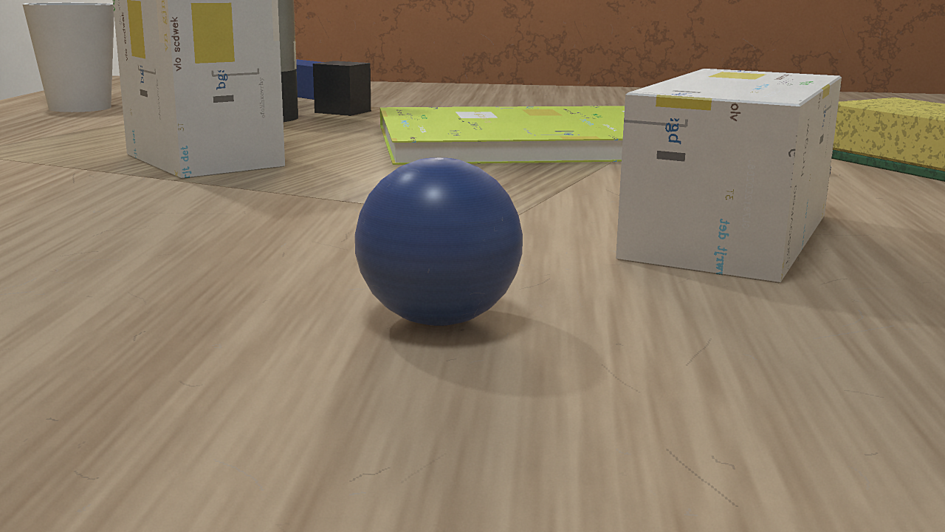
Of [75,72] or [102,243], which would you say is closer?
[102,243]

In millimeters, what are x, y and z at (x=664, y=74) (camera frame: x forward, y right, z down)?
(1155, 231, -231)

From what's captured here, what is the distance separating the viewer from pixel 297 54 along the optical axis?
118.5cm

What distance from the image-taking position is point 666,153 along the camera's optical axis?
385mm

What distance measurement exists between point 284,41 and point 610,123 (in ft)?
0.881

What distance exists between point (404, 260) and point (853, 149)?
0.433 metres

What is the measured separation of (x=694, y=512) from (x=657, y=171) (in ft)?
0.652

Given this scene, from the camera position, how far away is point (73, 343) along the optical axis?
0.308 m

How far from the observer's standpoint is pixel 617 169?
23.61 inches

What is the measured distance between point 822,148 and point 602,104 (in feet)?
1.568

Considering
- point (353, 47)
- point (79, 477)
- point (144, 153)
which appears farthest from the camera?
point (353, 47)

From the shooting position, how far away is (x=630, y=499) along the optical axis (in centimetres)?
22.1

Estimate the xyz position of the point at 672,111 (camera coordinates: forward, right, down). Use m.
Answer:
(0.380, 0.079, -0.061)

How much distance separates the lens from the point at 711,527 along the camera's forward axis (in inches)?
8.25

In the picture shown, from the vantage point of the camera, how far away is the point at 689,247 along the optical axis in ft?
1.283

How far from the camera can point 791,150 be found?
0.363m

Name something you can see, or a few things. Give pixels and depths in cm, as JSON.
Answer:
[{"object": "book", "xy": [504, 134], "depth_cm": 63.2}, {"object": "box", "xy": [726, 171], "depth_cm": 37.6}]

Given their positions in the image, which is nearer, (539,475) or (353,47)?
(539,475)
